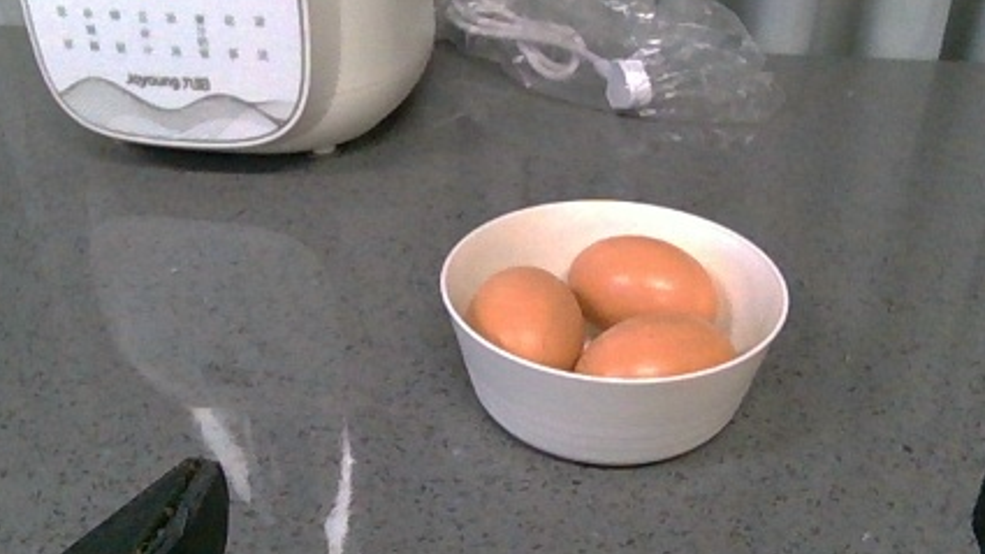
1. What's the forward offset of the white bowl at (582, 418) from the fingertips along the tool axis? Give it in cm.
Measured along the approach axis, the fingertips are short of the white bowl at (582, 418) by 15.0 centimeters.
2. Are the gripper fingertips closer than 40 centimeters to the smooth brown egg at (524, 311)? Reply YES or NO.
YES
3. Compute the lateral displacement of the white bowl at (582, 418) from the center of the fingertips. Give it in cm.
The side offset from the fingertips to the white bowl at (582, 418) works out to 1.4 centimeters right.
